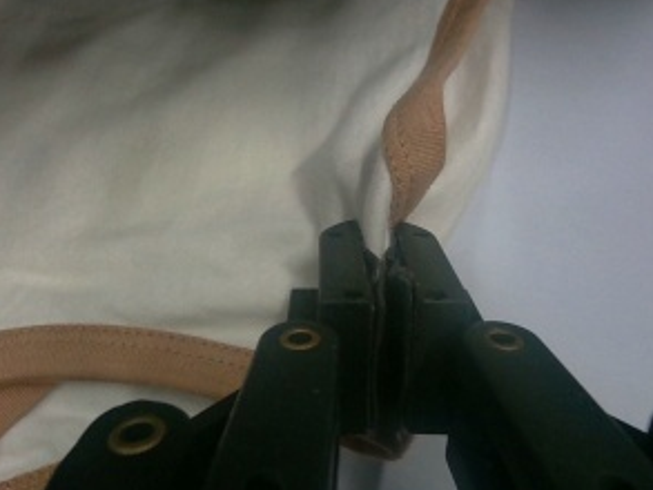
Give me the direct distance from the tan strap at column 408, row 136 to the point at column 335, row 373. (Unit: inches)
Approx. 2.7 inches
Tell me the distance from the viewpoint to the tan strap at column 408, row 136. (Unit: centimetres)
Approx. 11.6 centimetres
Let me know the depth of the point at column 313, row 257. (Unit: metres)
Approx. 0.106 metres
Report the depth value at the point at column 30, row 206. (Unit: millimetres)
Approx. 116 millimetres
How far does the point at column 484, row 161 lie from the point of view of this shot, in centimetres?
Approx. 12.6 centimetres
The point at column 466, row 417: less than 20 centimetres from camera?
Yes
